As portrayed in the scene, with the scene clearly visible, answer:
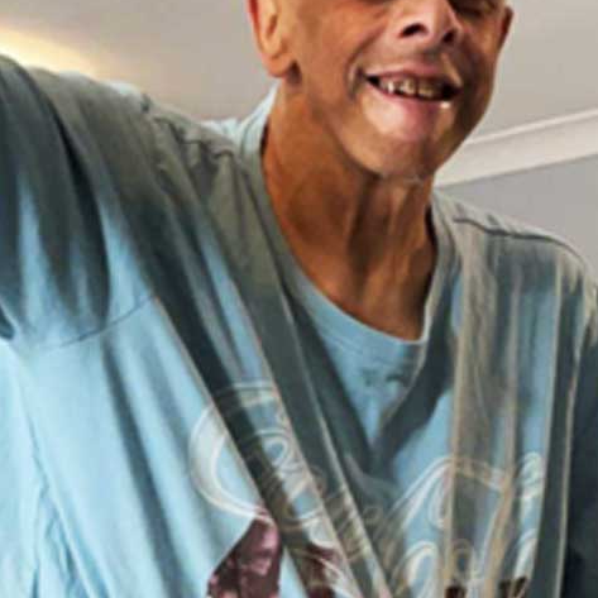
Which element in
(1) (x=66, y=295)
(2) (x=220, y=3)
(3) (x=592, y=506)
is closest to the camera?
(1) (x=66, y=295)

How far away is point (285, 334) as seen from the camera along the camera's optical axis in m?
1.09

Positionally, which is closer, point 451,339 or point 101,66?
point 451,339

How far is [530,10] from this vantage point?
5184mm

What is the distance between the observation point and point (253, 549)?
1023mm

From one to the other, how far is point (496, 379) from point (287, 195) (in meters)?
0.16

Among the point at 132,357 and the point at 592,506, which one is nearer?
the point at 132,357

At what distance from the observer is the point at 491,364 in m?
1.20

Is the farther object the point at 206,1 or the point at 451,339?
the point at 206,1

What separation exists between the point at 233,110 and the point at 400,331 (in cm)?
560

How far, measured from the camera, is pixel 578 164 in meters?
6.36

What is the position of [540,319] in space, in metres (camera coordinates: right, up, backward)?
(0.14, -0.01, -1.24)

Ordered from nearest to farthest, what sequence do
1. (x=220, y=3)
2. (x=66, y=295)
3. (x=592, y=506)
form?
(x=66, y=295) → (x=592, y=506) → (x=220, y=3)

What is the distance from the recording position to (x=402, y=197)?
113cm

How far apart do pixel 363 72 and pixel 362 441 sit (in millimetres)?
187

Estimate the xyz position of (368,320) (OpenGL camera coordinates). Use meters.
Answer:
(0.04, -0.01, -1.14)

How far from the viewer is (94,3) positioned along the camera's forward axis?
18.1 ft

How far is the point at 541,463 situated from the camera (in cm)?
118

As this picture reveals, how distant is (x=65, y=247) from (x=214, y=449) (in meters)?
0.12

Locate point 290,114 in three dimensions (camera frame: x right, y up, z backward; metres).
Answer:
(0.00, 0.10, -1.14)

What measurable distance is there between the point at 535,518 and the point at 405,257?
157 mm

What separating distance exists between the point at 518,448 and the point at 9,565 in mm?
293

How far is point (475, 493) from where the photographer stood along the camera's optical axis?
1140mm
